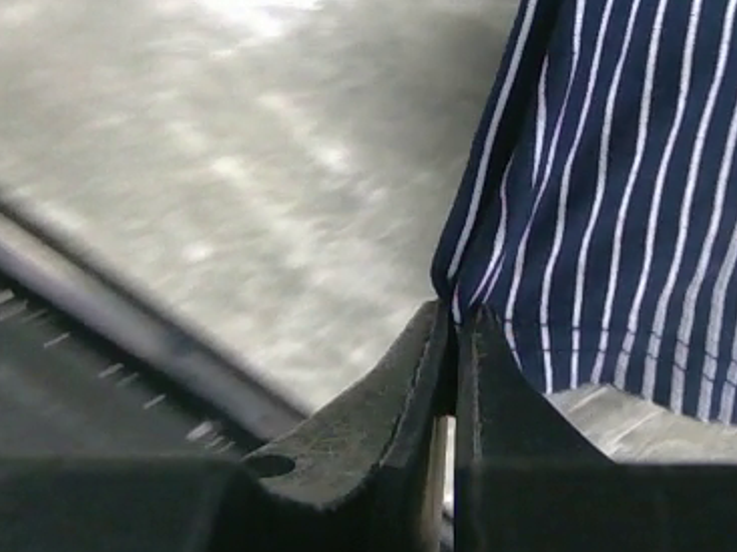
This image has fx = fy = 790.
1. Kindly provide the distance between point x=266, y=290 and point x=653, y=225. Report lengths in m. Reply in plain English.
A string stretched from point x=266, y=290 to point x=653, y=225 would measure 0.085 m.
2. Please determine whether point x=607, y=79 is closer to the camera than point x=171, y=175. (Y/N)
Y
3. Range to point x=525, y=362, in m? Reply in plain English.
Point x=525, y=362 is at a depth of 0.174 m.
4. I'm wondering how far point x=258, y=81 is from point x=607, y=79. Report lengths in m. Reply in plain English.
distance from point x=607, y=79 to point x=258, y=81 is roughly 0.068 m
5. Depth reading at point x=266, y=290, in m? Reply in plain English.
Seen from the camera, point x=266, y=290 lies at a depth of 0.180 m.
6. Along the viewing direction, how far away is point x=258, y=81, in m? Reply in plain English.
From the lens, point x=258, y=81 is about 0.156 m away.
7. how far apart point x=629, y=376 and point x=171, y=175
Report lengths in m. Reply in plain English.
The segment joining point x=629, y=376 and point x=171, y=175 has a length of 0.109 m.
